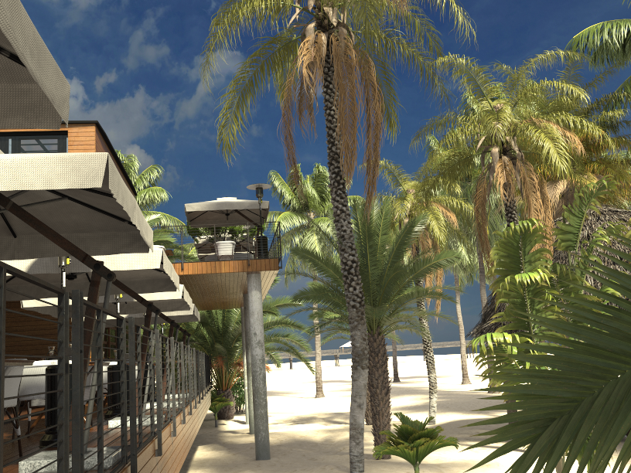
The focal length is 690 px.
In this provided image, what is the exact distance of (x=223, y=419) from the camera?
3154 centimetres

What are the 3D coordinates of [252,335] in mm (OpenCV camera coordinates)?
(-1665, 2606, 18177)

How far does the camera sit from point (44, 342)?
16.8 m

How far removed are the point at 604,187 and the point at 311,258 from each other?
861 cm

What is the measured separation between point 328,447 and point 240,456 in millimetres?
2541

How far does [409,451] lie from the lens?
37.8ft

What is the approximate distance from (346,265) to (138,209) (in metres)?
10.1

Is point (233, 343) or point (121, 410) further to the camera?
point (233, 343)

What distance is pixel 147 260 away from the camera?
7240 mm

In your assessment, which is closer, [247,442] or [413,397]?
[247,442]

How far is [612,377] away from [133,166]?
44.4 meters

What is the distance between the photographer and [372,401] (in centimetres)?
1625

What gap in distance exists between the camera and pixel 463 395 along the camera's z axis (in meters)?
38.8

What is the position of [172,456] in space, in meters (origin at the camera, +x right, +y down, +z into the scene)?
(-1.66, 2.55, 8.00)

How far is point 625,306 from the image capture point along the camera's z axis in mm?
1314

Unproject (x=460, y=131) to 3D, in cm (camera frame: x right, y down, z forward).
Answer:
(353, -255, 1661)

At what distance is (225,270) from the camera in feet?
58.8

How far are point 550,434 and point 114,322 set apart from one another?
15.4 metres

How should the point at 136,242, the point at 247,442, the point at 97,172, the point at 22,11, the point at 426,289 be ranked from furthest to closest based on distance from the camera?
the point at 247,442 > the point at 426,289 > the point at 136,242 > the point at 97,172 > the point at 22,11

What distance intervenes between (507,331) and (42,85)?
54.7ft

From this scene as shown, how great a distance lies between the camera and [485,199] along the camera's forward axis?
54.8 ft

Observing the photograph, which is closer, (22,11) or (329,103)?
(22,11)

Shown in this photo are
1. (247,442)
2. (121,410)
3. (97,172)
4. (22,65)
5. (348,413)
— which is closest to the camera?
(22,65)
